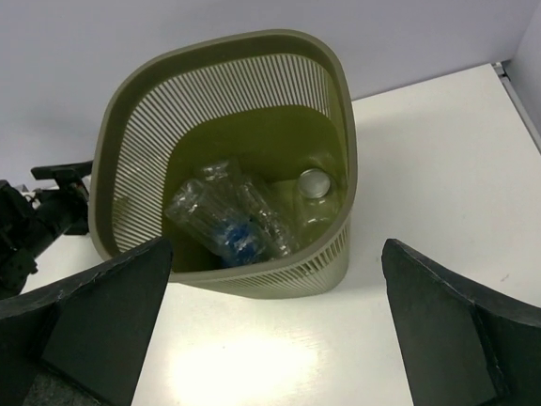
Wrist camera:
Prompt: Please tell me the depth of the blue label at (226, 228) as seen from the camera. I need it in m. Round it.
Response: 0.50 m

Prompt: the spot at (242, 27) or the pale cap at (311, 183) nearer to camera
Response: The spot at (242, 27)

Prompt: What depth would a depth sensor at the camera report for the spot at (49, 181)? I need it in m. Round it.
Response: 0.78 m

Prompt: What's the distance to the spot at (228, 214) from the camera position? I need it in m. Round it.
Response: 0.50 m

Prompt: Please determine whether the spot at (220, 345) is closer to the camera than the spot at (266, 1).
Response: No

